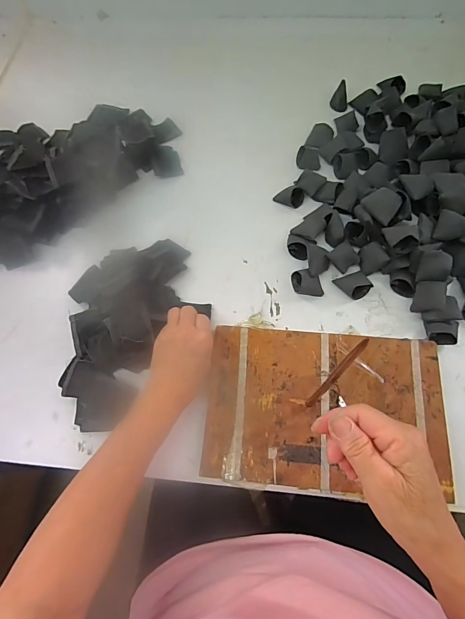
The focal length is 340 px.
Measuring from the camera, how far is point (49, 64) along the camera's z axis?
74.2 centimetres

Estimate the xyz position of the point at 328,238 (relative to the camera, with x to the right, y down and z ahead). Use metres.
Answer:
(0.138, -0.102, 0.492)

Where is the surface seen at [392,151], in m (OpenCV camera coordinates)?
(0.245, -0.243, 0.526)

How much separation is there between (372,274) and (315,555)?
1.140ft

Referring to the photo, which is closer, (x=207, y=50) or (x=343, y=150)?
(x=343, y=150)

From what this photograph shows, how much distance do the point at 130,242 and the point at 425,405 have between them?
1.468 ft

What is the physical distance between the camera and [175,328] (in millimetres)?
397

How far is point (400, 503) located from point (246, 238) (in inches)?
14.94

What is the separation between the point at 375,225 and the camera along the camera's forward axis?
457 mm

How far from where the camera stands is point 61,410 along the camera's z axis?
427 millimetres

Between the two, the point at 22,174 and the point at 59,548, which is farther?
the point at 22,174

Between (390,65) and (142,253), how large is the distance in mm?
598

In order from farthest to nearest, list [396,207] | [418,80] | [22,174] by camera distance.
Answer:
[418,80] > [22,174] > [396,207]

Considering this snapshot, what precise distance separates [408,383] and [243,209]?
0.334 m

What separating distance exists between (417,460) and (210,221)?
413mm

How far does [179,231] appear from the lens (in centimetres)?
52.2

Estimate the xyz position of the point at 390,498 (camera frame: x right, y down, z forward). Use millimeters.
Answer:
(105, 125, 228)

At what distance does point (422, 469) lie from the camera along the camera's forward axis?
230mm

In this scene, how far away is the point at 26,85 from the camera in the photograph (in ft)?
2.316

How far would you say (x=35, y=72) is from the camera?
0.730 meters

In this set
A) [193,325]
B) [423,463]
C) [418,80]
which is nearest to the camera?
[423,463]

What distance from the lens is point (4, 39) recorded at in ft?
2.441

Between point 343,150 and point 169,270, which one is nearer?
point 169,270
